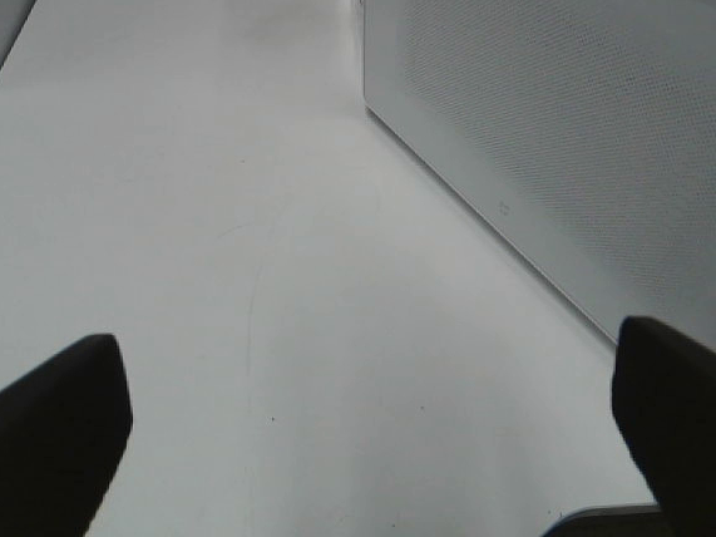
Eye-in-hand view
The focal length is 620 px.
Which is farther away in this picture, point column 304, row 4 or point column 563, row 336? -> Point column 304, row 4.
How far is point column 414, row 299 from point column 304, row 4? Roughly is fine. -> 39 cm.
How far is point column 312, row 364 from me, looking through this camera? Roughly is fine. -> 41 cm.
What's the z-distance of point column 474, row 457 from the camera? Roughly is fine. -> 37 cm.
